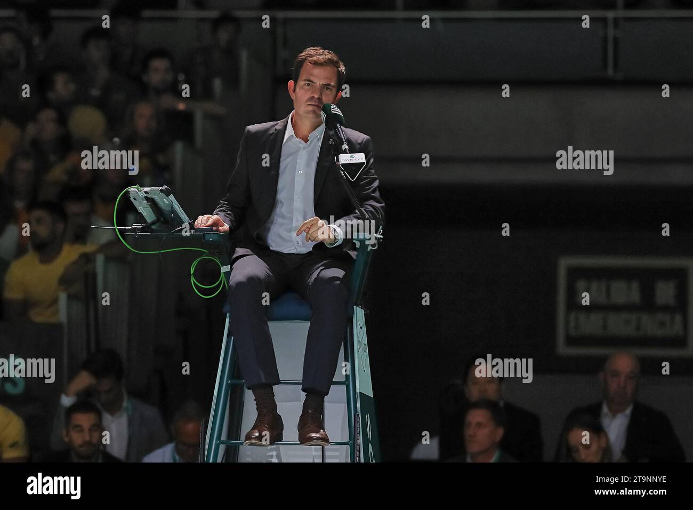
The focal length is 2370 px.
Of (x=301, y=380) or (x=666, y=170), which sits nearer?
(x=301, y=380)

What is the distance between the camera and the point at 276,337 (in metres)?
8.12

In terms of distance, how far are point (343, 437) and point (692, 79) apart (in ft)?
10.9

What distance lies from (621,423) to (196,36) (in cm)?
302

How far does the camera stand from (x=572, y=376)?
1046cm

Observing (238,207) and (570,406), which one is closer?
(238,207)

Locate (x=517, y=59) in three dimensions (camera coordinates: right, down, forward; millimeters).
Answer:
(783, -896, 10883)

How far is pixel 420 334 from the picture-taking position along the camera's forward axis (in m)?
10.7

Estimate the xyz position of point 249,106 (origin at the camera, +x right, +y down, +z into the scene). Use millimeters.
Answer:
(-453, -691, 11047)

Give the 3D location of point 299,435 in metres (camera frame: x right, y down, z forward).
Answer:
(-0.14, 0.56, 7.34)

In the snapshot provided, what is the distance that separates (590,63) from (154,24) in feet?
7.34

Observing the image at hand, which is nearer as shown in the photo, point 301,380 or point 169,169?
point 301,380

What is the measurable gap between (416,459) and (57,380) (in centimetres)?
156

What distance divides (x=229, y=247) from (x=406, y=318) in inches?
116

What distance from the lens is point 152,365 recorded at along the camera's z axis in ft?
34.5

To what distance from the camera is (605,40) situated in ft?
36.0

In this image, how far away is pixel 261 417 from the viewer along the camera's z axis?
737cm

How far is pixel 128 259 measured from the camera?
1055cm

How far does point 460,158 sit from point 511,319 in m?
0.75

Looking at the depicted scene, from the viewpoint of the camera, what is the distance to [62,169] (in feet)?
36.6

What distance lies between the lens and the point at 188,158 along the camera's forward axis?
10.8m
